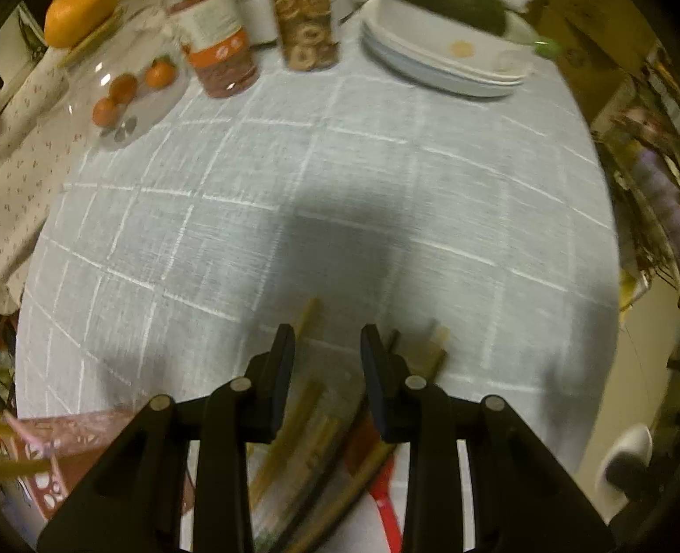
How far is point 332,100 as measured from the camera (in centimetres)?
18.2

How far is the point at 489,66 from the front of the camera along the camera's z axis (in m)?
0.136

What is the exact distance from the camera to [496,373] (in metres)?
0.136

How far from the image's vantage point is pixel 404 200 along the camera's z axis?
161 mm

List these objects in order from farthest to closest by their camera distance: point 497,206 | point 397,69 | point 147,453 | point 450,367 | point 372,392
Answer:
point 397,69 > point 497,206 > point 450,367 > point 372,392 > point 147,453

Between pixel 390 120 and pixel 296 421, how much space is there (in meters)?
0.210

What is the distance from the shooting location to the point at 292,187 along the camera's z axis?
16.4 cm

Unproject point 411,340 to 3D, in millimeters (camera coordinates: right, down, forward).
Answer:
(40, 35, 143)

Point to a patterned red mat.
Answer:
(53, 455)

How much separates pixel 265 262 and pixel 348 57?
0.215 meters

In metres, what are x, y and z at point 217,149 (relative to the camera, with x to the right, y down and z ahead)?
(-0.093, -0.097, 0.174)

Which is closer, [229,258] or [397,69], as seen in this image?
[229,258]

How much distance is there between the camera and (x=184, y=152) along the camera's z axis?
17.6 cm

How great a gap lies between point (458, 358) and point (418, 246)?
0.070 meters

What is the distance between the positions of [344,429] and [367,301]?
73 mm

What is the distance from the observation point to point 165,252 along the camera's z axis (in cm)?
15.6

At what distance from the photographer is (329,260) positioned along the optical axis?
15.3cm

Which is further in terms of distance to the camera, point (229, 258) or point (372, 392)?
point (229, 258)
